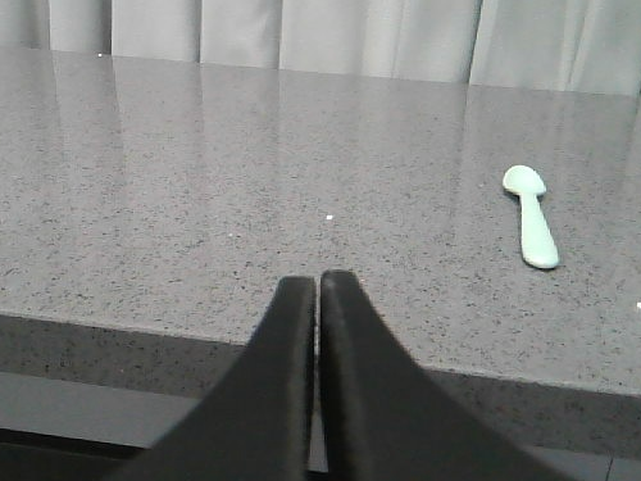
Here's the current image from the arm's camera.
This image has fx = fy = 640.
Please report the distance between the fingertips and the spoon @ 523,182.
0.427 m

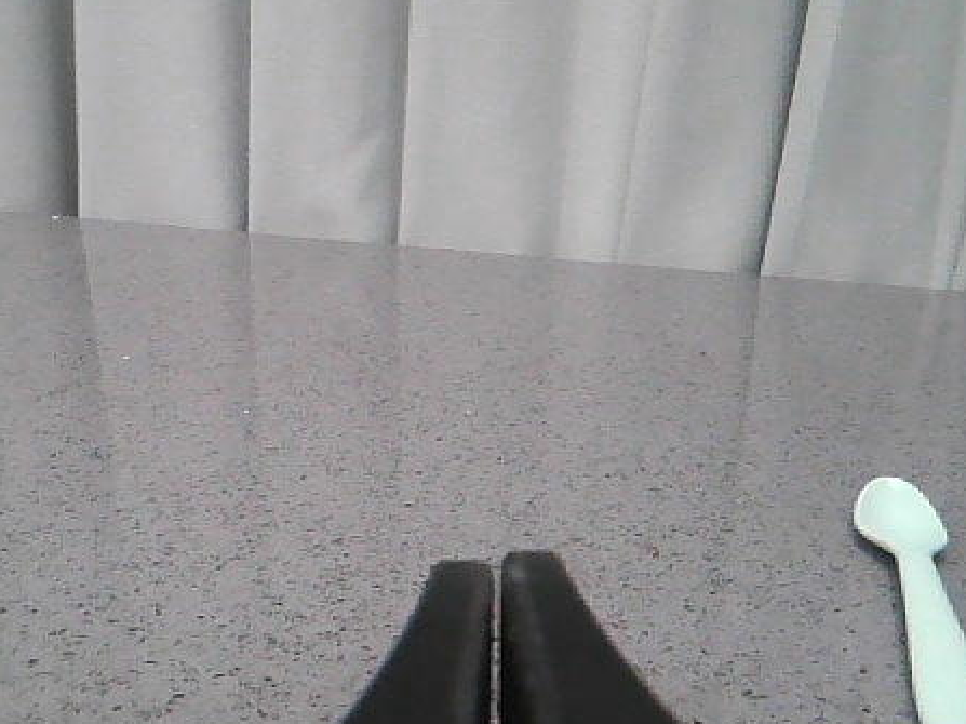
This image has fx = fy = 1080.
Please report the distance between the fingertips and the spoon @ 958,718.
0.238 m

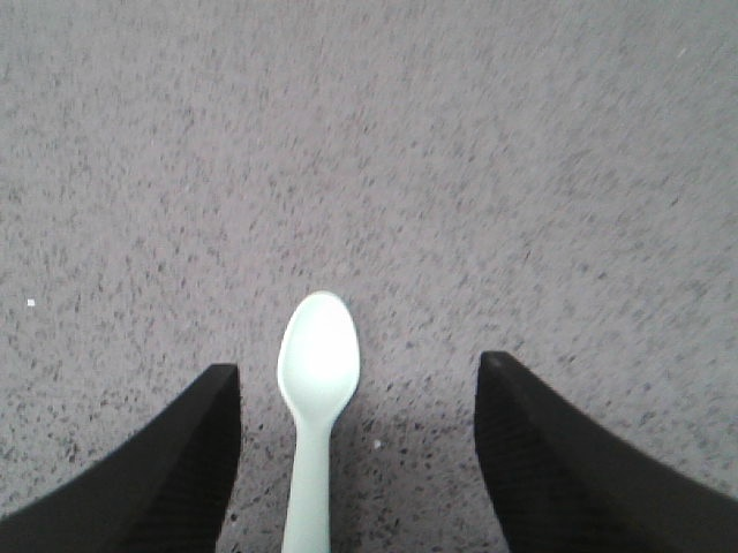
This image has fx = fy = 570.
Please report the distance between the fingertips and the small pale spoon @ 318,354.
0.124 m

